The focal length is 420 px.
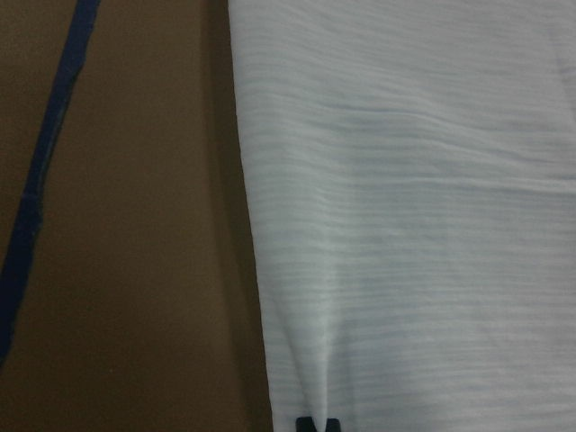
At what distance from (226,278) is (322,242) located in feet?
0.14

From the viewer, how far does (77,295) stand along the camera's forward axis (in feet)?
0.53

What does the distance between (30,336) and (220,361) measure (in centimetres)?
7.1

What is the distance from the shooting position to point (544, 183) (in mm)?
207

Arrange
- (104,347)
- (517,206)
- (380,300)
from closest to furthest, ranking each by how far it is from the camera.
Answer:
1. (104,347)
2. (380,300)
3. (517,206)

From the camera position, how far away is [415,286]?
185 mm

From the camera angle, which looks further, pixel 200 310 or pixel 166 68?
pixel 166 68

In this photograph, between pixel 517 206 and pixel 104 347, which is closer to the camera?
pixel 104 347

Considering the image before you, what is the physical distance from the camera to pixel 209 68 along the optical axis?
0.636 ft

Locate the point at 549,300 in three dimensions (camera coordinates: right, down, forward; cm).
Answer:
(12.1, 3.8, 19.4)

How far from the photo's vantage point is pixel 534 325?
0.19m

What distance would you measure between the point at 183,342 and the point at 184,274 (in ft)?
0.09

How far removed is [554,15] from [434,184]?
0.13 metres

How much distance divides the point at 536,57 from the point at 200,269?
0.679 feet

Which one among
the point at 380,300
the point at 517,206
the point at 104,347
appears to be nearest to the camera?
the point at 104,347

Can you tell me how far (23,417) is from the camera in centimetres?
15.0

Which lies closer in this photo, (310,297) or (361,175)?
(310,297)

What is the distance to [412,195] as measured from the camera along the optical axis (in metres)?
0.19

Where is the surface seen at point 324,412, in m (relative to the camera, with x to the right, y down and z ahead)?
(0.014, 0.075, 0.161)

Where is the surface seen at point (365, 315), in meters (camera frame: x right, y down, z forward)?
(0.033, 0.041, 0.178)

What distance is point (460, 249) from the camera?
7.57 inches

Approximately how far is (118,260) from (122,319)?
0.02 metres

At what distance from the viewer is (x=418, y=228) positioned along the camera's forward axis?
191 mm
